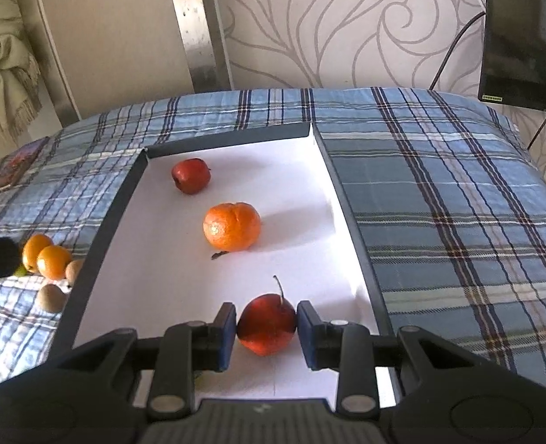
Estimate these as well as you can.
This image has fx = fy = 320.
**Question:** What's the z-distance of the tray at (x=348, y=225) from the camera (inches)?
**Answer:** 7.9 inches

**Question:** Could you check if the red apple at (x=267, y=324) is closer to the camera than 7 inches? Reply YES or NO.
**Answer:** YES

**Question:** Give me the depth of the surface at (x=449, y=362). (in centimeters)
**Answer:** 6.8 centimeters

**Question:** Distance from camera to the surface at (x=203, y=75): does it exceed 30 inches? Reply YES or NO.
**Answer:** NO

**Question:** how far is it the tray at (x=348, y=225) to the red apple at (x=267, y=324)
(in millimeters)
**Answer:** 96 millimeters

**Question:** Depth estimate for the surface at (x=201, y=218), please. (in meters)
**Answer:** 0.270 meters

